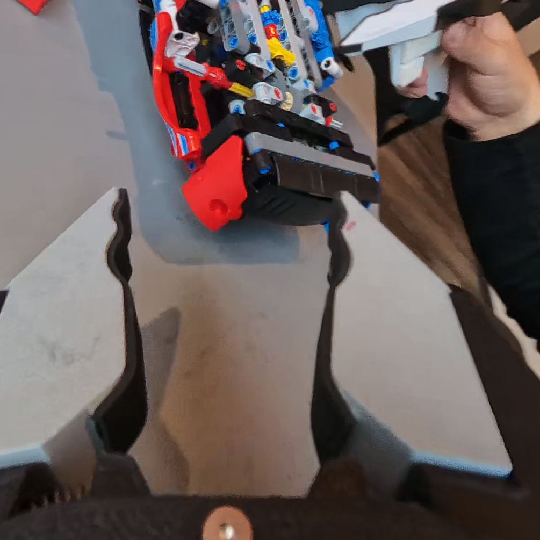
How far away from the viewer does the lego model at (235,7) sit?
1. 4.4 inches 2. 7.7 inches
2
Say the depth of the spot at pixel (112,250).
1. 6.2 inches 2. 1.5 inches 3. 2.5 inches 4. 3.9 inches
4
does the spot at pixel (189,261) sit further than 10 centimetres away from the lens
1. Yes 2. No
1
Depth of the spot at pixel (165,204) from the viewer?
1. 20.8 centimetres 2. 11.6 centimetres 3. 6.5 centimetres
1
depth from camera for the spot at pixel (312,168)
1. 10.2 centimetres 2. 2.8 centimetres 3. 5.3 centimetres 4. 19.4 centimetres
4
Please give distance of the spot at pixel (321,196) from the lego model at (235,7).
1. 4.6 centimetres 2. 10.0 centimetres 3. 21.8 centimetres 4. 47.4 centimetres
2
